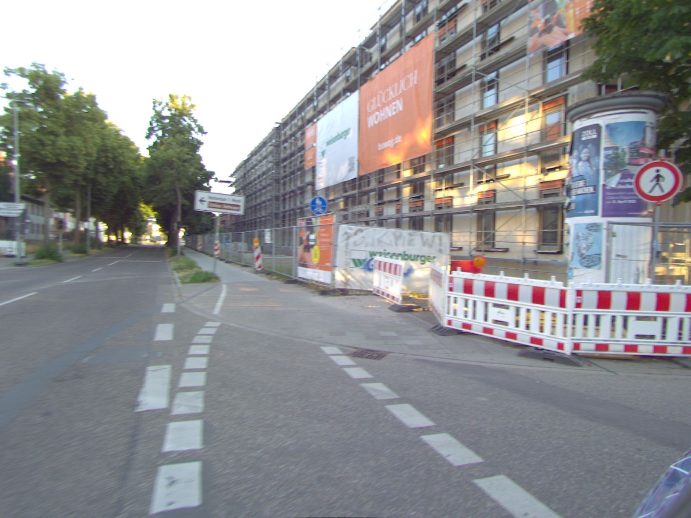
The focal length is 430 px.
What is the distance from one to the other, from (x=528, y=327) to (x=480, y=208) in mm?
12865

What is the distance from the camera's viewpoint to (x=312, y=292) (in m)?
12.4

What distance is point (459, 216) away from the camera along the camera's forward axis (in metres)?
21.9

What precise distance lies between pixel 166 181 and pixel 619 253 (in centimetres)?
3852

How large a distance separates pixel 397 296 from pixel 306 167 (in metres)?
36.7

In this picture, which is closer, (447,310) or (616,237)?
(616,237)

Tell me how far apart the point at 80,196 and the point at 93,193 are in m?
7.11

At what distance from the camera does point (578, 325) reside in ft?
26.9

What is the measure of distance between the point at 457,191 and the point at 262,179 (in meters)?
47.8

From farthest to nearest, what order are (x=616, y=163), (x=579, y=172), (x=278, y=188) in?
(x=278, y=188)
(x=579, y=172)
(x=616, y=163)

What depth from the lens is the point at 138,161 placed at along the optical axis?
59853 mm

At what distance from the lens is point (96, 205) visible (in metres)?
49.6

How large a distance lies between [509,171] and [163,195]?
3084cm

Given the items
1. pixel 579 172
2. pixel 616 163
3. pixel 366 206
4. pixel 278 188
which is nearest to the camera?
pixel 616 163

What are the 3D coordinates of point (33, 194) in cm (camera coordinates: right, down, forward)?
(-2800, -559, 3796)

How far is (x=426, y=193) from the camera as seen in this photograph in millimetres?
24586

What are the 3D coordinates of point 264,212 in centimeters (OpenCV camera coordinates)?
(-1210, -667, 6384)

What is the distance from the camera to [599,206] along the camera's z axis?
7.97 metres

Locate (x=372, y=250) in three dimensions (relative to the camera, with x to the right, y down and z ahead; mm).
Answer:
(779, -248, 12276)

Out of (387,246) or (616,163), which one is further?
(387,246)

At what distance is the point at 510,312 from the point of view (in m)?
8.87

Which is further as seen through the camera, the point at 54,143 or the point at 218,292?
the point at 54,143

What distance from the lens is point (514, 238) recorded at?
18.5 metres
